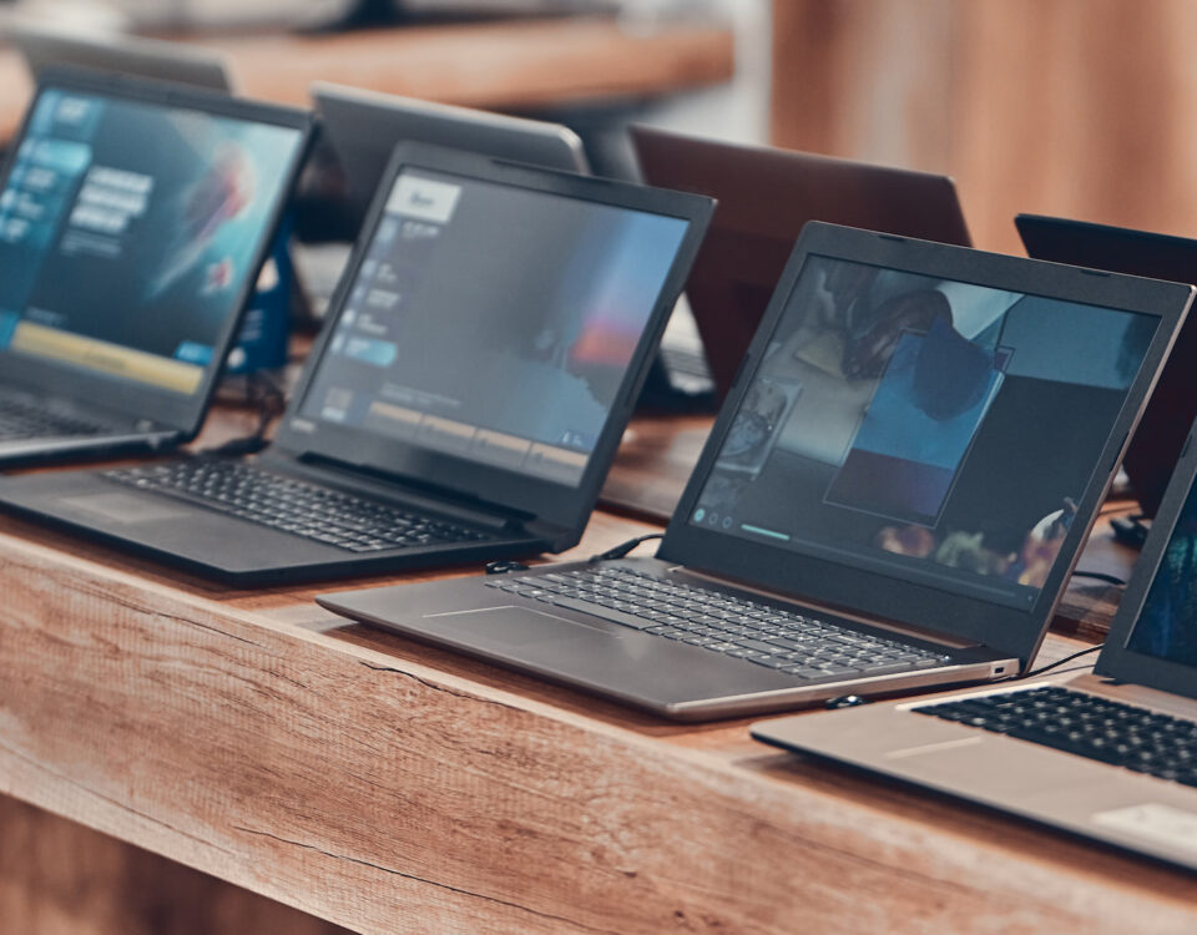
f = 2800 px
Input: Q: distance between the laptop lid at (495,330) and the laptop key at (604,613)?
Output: 1.0 feet
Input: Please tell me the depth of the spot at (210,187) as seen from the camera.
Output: 7.0 feet
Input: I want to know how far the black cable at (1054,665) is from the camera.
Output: 5.2 feet
